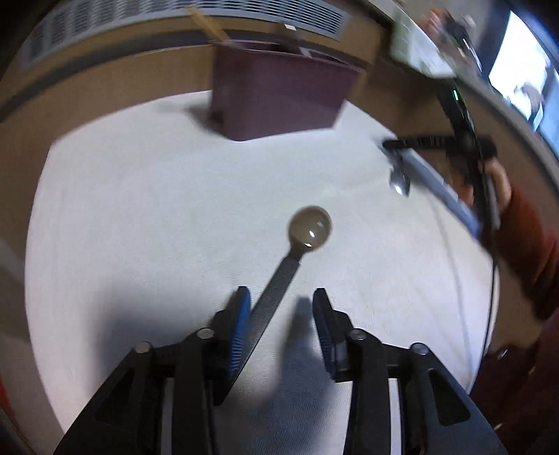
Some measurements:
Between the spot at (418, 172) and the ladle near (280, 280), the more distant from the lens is the spot at (418, 172).
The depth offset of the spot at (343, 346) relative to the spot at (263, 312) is -5.0 cm.
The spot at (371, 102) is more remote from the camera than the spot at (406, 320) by 39.6 cm.
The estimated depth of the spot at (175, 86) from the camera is 25.1 cm.
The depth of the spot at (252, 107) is 18.9 cm.
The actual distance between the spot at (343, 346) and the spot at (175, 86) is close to 38.2 cm.
